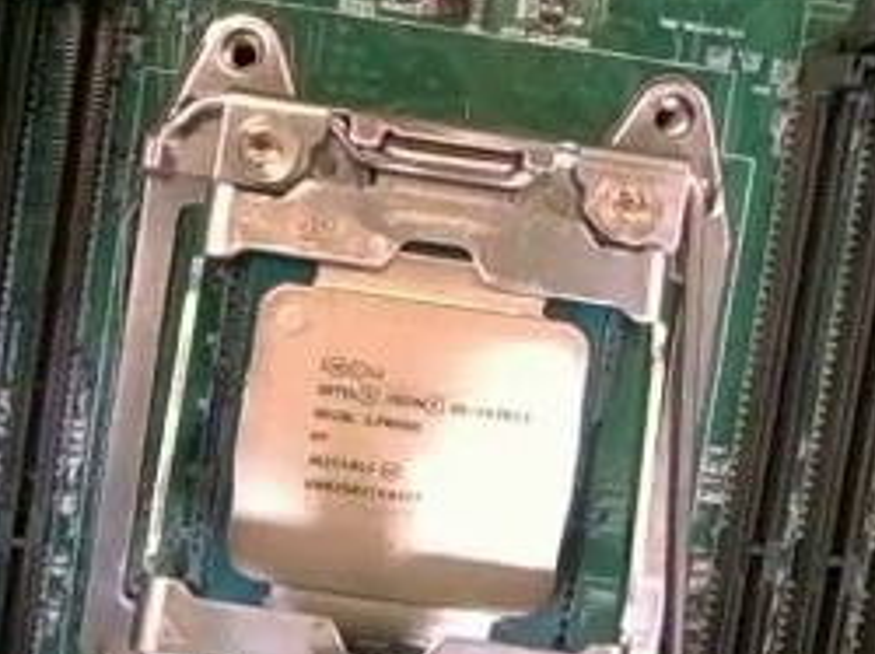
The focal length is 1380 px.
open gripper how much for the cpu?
0.043 meters
